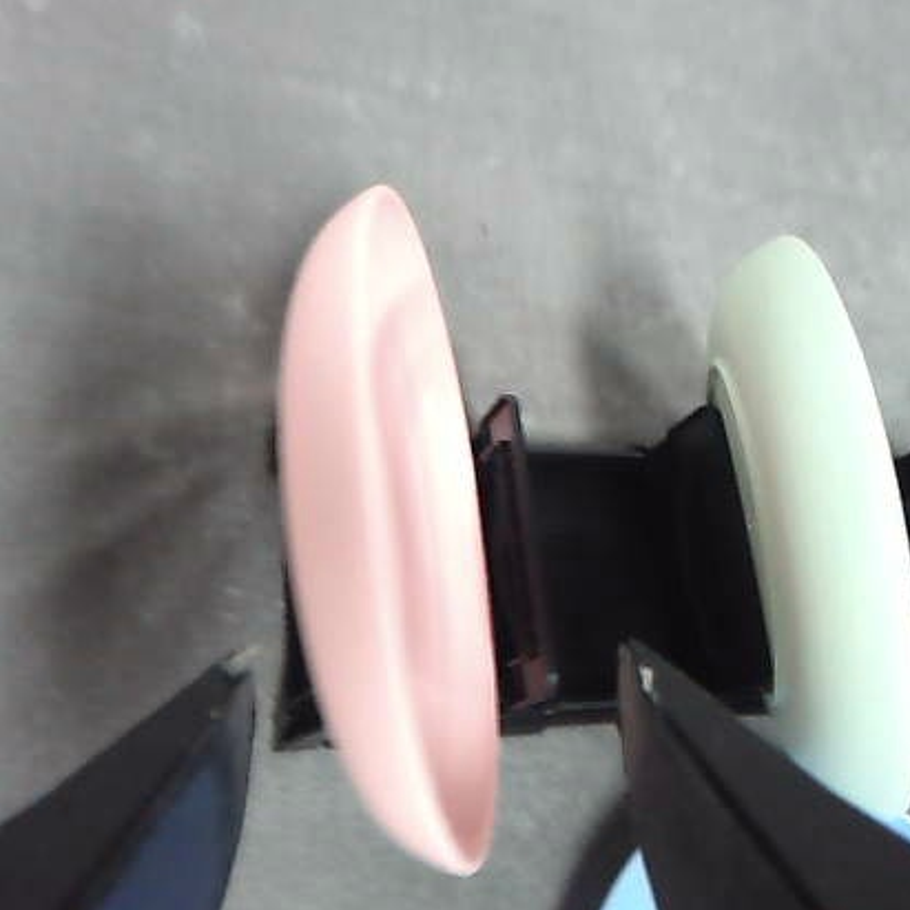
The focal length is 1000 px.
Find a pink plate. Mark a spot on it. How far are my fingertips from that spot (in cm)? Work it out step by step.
Where the fingertips would meet: pixel (447, 679), depth: about 12.3 cm
Pink plate: pixel (375, 457), depth: about 23.1 cm
Ahead = object depth - fingertip depth = 23.1 - 12.3 = 10.8 cm
Right of the fingertips: about -1.6 cm
Down from the fingertips: about -2.5 cm
Straight-line distance = sqrt(ahead^2 + right^2 + down^2) = sqrt(10.8^2 + (-1.6)^2 + (-2.5)^2) = 11.2 cm
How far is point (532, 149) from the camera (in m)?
0.51
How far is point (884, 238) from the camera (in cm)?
57.2
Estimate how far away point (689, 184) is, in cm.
53.8
